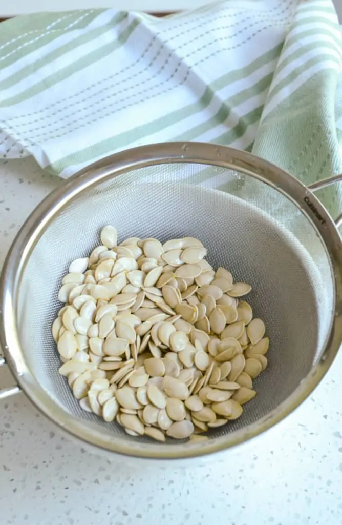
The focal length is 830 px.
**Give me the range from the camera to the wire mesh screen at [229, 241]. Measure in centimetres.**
Looking through the camera, the wire mesh screen at [229, 241] is about 53.5 cm away.

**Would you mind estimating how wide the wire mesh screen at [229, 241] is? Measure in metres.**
Measured across, the wire mesh screen at [229, 241] comes to 0.187 m.

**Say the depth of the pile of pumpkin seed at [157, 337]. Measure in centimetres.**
From the lens, the pile of pumpkin seed at [157, 337] is about 50.3 cm away.

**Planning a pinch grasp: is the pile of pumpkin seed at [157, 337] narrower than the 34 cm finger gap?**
yep

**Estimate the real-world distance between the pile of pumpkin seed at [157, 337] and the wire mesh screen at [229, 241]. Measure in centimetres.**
The pile of pumpkin seed at [157, 337] and the wire mesh screen at [229, 241] sit about 8.1 cm from each other.

